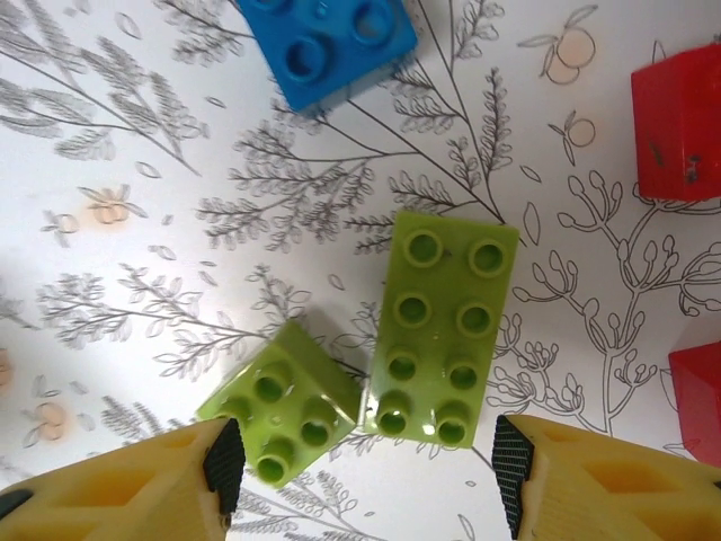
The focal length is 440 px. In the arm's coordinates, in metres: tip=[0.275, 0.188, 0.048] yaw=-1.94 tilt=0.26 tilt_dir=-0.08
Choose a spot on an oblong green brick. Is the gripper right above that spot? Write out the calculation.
Oblong green brick: pixel (445, 327)
Going straight down, the gripper lands at: (375, 380)
Error right in the picture ≈ 0.018 m
Error up in the picture ≈ 0.017 m
Picture right, in the arm's axes = (cos(yaw), sin(yaw)) = (cos(-1.94), sin(-1.94)) = (-0.361, -0.933)
Picture up, in the arm's axes = (-sin(yaw), cos(yaw)) = (0.933, -0.361)
Move = error right × picture right + error up × picture up = 0.018 × (-0.361, -0.933) + 0.017 × (0.933, -0.361) = (0.009, -0.023) m
Goal = tip + move = (0.275, 0.188) + (0.009, -0.023) = (0.284, 0.165) m
Length of the move = √(0.009² + (-0.023)²) = 0.025 m
Lined up (within 0.02 m)? 0.025 ≥ 0.02, so no
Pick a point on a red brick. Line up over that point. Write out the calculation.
Red brick: pixel (682, 118)
Going straight down, the gripper lands at: (375, 380)
Error right in the picture ≈ 0.066 m
Error up in the picture ≈ 0.066 m
Picture right, in the arm's axes = (cos(yaw), sin(yaw)) = (cos(-1.94), sin(-1.94)) = (-0.361, -0.933)
Picture up, in the arm's axes = (-sin(yaw), cos(yaw)) = (0.933, -0.361)
Move = error right × picture right + error up × picture up = 0.066 × (-0.361, -0.933) + 0.066 × (0.933, -0.361) = (0.038, -0.085) m
Goal = tip + move = (0.275, 0.188) + (0.038, -0.085) = (0.313, 0.103) m
Length of the move = √(0.038² + (-0.085)²) = 0.093 m
Already lined up (within 0.02 m)? 0.093 ≥ 0.02, so no
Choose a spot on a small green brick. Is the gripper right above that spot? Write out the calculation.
Small green brick: pixel (276, 411)
Going straight down, the gripper lands at: (375, 380)
Error right in the picture ≈ -0.025 m
Error up in the picture ≈ -0.003 m
Picture right, in the arm's axes = (cos(yaw), sin(yaw)) = (cos(-1.94), sin(-1.94)) = (-0.361, -0.933)
Picture up, in the arm's axes = (-sin(yaw), cos(yaw)) = (0.933, -0.361)
Move = error right × picture right + error up × picture up = -0.025 × (-0.361, -0.933) + (-0.003) × (0.933, -0.361) = (0.006, 0.024) m
Goal = tip + move = (0.275, 0.188) + (0.006, 0.024) = (0.281, 0.212) m
Length of the move = √(0.006² + 0.024²) = 0.025 m
Lined up (within 0.02 m)? 0.025 ≥ 0.02, so no
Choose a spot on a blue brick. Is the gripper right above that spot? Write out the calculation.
Blue brick: pixel (328, 38)
Going straight down, the gripper lands at: (375, 380)
Error right in the picture ≈ -0.009 m
Error up in the picture ≈ 0.084 m
Picture right, in the arm's axes = (cos(yaw), sin(yaw)) = (cos(-1.94), sin(-1.94)) = (-0.361, -0.933)
Picture up, in the arm's axes = (-sin(yaw), cos(yaw)) = (0.933, -0.361)
Move = error right × picture right + error up × picture up = -0.009 × (-0.361, -0.933) + 0.084 × (0.933, -0.361) = (0.082, -0.022) m
Goal = tip + move = (0.275, 0.188) + (0.082, -0.022) = (0.357, 0.166) m
Length of the move = √(0.082² + (-0.022)²) = 0.085 m
Lined up (within 0.02 m)? 0.085 ≥ 0.02, so no
